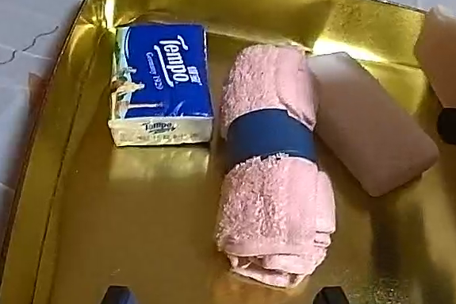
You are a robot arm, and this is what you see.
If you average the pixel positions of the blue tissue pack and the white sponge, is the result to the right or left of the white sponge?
Left.
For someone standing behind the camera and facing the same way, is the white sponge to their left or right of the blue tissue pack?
Right.
